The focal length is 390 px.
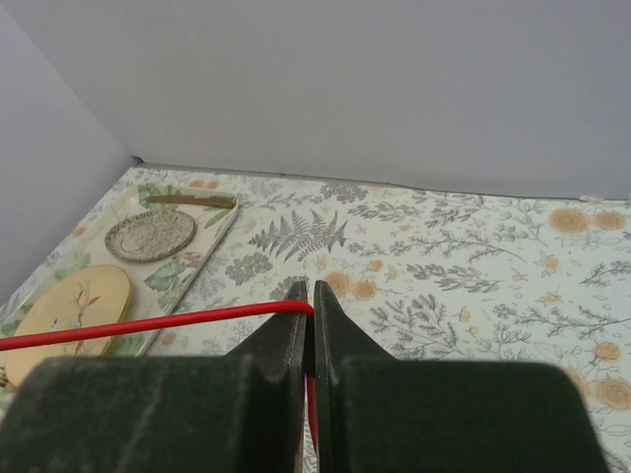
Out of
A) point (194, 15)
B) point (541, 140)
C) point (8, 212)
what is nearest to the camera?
point (541, 140)

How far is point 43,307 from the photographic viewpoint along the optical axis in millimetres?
605

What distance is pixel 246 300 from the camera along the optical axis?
1.741 ft

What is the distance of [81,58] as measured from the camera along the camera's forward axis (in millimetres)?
703

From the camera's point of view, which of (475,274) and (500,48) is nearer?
(500,48)

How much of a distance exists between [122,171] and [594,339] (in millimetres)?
936

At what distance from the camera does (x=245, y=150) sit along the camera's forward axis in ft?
2.321

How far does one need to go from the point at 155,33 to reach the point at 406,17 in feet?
1.272

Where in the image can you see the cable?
[149, 323]

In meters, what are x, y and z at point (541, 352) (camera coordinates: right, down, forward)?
(0.221, 0.109, 0.376)

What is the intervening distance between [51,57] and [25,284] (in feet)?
1.428

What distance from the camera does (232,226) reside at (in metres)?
0.636

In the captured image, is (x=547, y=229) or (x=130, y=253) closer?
(x=547, y=229)

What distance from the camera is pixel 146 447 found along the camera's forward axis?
0.096ft

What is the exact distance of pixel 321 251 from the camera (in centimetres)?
54.3

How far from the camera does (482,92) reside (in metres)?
0.436

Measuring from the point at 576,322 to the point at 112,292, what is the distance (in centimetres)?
60.5

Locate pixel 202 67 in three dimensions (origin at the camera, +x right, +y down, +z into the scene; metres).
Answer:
(-0.175, -0.267, 0.593)
